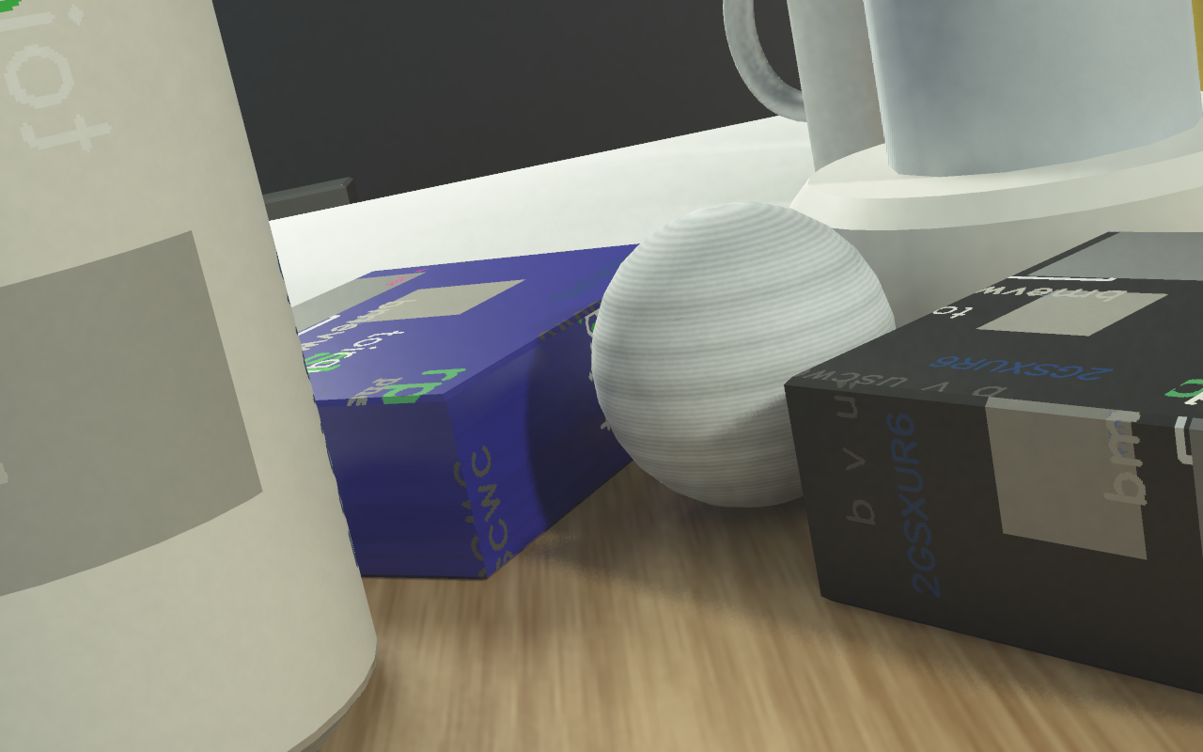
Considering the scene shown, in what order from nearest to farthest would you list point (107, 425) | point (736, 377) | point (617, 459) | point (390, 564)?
1. point (107, 425)
2. point (736, 377)
3. point (390, 564)
4. point (617, 459)

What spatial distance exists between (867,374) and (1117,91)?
88 mm

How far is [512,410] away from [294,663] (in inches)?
2.52

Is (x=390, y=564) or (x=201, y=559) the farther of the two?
(x=390, y=564)

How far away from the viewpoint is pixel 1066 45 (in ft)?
0.750

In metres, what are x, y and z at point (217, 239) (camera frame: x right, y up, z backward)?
(-0.039, 0.014, -0.157)

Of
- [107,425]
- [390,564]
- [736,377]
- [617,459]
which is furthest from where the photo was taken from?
[617,459]

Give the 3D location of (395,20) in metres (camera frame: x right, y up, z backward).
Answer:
(-0.574, 0.989, -4.268)

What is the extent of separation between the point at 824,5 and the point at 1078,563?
302mm

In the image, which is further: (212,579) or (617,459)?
(617,459)

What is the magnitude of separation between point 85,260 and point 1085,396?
9.6cm

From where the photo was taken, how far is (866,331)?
201 millimetres

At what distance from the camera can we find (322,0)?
14.374ft

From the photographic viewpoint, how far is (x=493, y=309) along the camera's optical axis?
0.829 feet

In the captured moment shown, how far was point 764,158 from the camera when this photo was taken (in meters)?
0.561

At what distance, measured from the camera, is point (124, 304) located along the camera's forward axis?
147 millimetres

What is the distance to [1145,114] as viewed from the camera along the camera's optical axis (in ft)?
0.765

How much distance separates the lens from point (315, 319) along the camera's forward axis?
0.908 feet

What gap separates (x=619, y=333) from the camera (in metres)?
0.204

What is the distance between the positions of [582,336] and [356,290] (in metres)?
0.076

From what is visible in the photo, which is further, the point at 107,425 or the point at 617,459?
the point at 617,459

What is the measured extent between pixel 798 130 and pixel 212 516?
49.3 centimetres

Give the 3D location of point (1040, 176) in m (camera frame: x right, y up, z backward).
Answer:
(0.065, 0.030, -0.227)
